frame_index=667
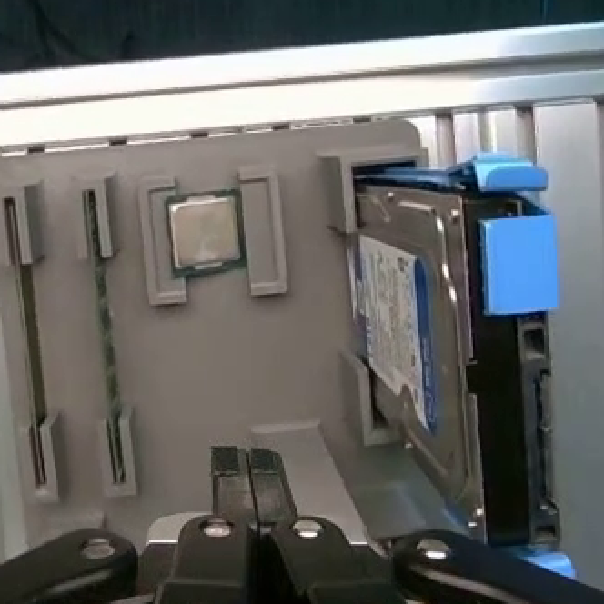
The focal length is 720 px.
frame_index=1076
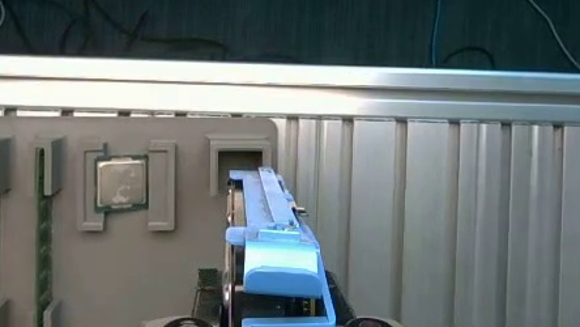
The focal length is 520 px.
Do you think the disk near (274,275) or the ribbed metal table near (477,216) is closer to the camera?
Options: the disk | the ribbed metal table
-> the disk
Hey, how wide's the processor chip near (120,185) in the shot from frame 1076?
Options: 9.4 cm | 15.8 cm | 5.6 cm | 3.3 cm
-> 3.3 cm
